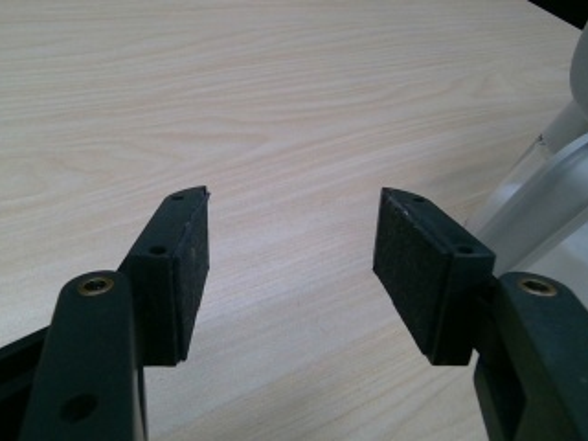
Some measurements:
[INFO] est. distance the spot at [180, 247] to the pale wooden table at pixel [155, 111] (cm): 18.7
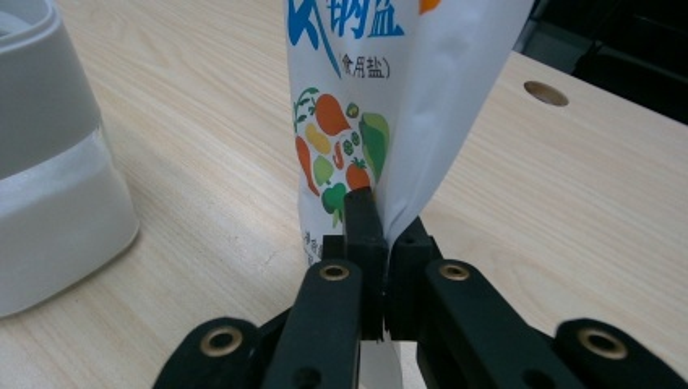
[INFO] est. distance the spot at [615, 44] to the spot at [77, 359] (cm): 149.3
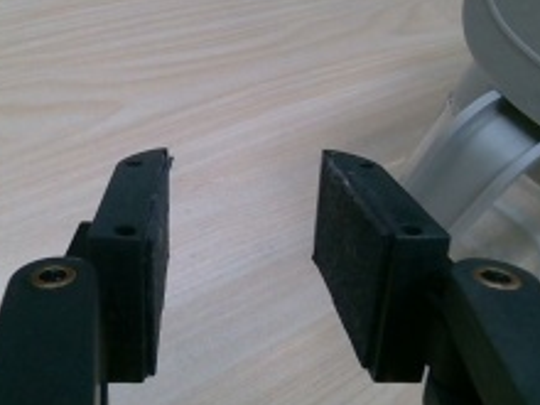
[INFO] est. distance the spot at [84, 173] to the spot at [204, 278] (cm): 6.7
